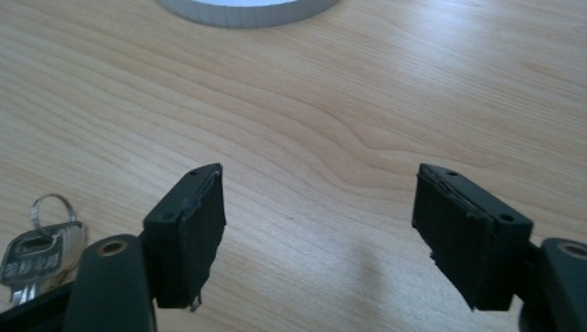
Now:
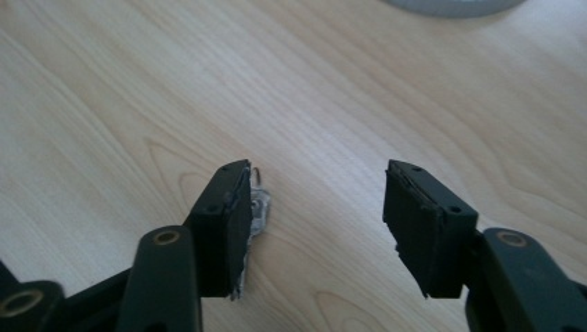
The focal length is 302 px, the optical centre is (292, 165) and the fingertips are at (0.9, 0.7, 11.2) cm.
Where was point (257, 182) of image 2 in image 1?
[70, 216]
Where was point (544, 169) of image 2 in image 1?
[395, 125]
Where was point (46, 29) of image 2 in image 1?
out of view
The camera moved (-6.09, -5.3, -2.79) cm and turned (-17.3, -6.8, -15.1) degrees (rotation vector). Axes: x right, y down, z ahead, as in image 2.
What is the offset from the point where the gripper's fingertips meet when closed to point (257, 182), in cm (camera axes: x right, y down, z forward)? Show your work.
Match in image 1: (70, 216)
Lens distortion: small
Corrected for the turn = (70, 216) rotated by (17.3, 6.8, 15.1) degrees = (123, 73)
Disparity in x = 123 - 257 = -134 px
Pixels from centre = 123 - 292 = -169 px
Depth = (focal length * move right - pixels from centre * move ahead) / disparity = (302 * (-6.09) - (-169) * (-2.79)) / (-134) = (-1839.18 - 471.51) / (-134) = -2310.69 / (-134) = 17.2 cm
Right of the camera = (x - centre x) * depth / focal length = (257 - 292) * 17.2 / 302 = -2.0 cm
Down from the camera = (y - centre y) * depth / focal length = (182 - 165) * 17.2 / 302 = 1.0 cm
Offset = (right, down, depth) - fingertips = (-2.0, 1.0, 17.2) - (0.9, 0.7, 11.2) = (-2.9, 0.3, 6.0) cm
Between the fingers? no
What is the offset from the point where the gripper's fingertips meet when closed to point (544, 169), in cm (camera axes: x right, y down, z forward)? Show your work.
Match in image 1: (395, 125)
Lens distortion: small
Corrected for the turn = (395, 125) rotated by (17.3, 6.8, 15.1) degrees = (468, 60)
Disparity in y = 60 - 169 = -109 px
Pixels from centre = 60 - 165 = -105 px
Depth = (focal length * move down - pixels from centre * move ahead) / disparity = (302 * (-5.3) - (-105) * (-2.79)) / (-109) = (-1600.6 - 292.95) / (-109) = -1893.55 / (-109) = 17.4 cm
Right of the camera ~ 14.7 cm
Down from the camera ~ 0.2 cm
Offset = (right, down, depth) - fingertips = (14.7, 0.2, 17.4) - (0.9, 0.7, 11.2) = (13.8, -0.5, 6.2) cm
Between the fingers? no
